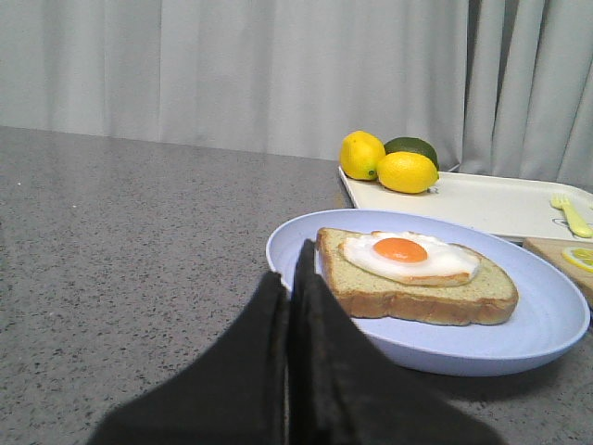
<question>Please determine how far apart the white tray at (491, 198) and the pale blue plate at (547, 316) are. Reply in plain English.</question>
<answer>34.6 cm</answer>
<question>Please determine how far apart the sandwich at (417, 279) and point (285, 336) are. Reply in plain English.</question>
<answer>22.5 cm</answer>
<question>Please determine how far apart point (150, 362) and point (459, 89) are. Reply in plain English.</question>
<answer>65.8 cm</answer>
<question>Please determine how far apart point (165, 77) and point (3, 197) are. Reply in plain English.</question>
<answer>34.3 cm</answer>
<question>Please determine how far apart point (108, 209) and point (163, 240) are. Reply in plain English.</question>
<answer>9.6 cm</answer>
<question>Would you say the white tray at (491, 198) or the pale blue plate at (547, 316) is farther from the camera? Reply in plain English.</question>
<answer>The white tray is farther.</answer>
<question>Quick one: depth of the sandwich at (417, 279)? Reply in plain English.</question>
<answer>I'd estimate 31.2 cm.</answer>
